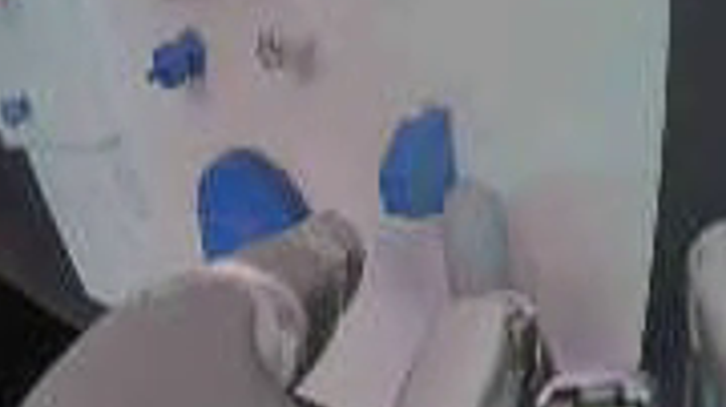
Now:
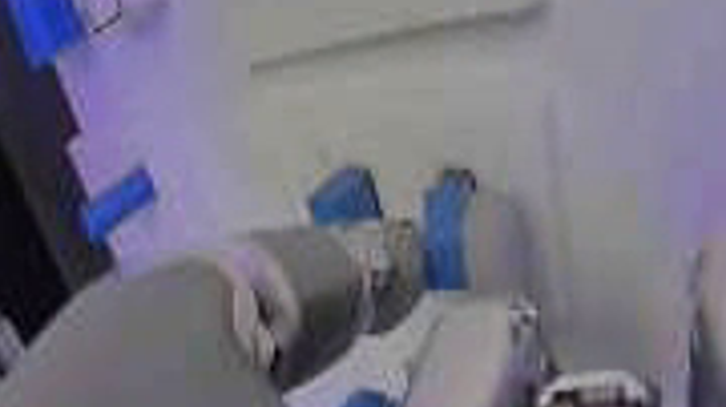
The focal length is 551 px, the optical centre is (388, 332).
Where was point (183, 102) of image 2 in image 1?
out of view
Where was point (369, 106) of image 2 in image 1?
out of view
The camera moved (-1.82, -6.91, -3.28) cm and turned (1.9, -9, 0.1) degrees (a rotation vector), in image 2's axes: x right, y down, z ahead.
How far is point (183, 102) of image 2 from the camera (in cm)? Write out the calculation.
Match in image 1: out of view, so can't triangulate
Depth ≈ 21.6 cm
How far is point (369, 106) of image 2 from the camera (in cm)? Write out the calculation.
Match in image 1: out of view, so can't triangulate
Depth ≈ 15.4 cm
